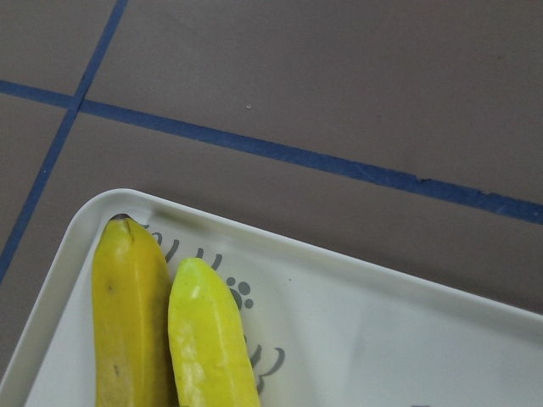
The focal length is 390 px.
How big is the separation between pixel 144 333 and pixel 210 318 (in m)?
0.034

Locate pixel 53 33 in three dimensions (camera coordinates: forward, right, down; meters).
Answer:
(0.302, -0.168, -0.133)

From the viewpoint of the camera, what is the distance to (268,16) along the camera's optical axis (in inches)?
10.18

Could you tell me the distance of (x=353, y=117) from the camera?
22.8cm

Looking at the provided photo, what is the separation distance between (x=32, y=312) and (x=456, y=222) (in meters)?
0.242

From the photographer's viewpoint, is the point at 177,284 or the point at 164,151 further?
the point at 164,151

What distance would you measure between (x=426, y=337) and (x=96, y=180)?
0.713 feet

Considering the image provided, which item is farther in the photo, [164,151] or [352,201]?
[164,151]

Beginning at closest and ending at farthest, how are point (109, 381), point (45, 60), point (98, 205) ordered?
point (109, 381) → point (98, 205) → point (45, 60)

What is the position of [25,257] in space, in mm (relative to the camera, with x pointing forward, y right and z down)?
(257, -161, 34)

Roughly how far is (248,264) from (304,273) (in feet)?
0.104

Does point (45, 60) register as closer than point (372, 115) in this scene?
No

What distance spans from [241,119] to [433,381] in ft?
0.578

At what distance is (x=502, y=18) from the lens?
221 mm

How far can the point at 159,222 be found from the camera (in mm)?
238

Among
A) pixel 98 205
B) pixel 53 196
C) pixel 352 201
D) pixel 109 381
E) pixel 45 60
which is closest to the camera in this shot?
pixel 109 381

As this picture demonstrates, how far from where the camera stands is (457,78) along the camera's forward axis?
0.717 ft

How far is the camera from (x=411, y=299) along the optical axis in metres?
0.194

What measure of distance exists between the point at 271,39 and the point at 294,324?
176mm

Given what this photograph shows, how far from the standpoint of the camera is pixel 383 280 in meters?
0.197

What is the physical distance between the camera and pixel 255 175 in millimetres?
233

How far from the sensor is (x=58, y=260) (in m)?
0.236

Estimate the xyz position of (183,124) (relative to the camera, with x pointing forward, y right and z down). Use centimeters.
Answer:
(25.4, -5.7, -5.3)
